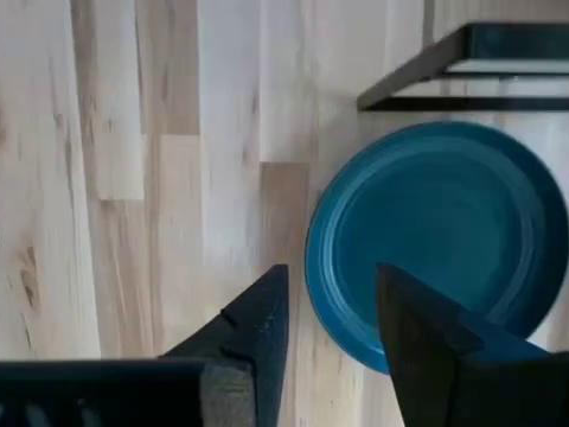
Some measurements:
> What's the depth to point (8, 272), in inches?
12.1 inches
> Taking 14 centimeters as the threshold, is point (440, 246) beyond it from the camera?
Yes
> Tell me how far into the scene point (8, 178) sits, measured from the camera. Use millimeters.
294 millimeters
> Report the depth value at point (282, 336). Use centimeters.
8.6 centimeters
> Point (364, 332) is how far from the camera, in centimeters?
29.8 centimeters
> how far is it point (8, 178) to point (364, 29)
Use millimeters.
287 millimeters
